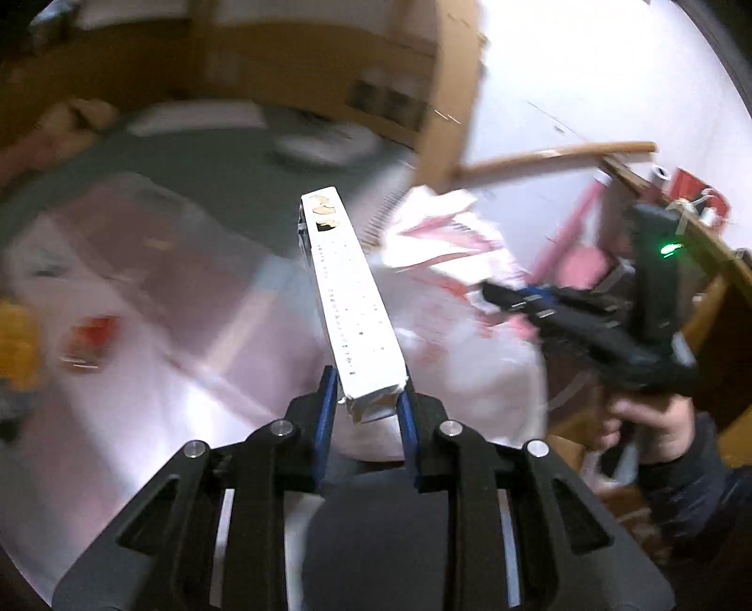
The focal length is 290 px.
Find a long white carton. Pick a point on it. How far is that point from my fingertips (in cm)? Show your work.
Where the fingertips would meet: pixel (364, 378), depth ≈ 13.1 cm
Long white carton: pixel (366, 351), depth ≈ 10.7 cm
Ahead = object depth − fingertip depth = 10.7 − 13.1 = -2.4 cm
Right of the fingertips ≈ 0.1 cm
Down from the fingertips ≈ -1.7 cm
Total distance = √(ahead² + right² + down²) = √((-2.4)² + 0.1² + (-1.7)²) = 2.9 cm
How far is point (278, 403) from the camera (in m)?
0.274
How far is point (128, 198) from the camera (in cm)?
39.6
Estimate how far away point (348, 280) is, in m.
0.130
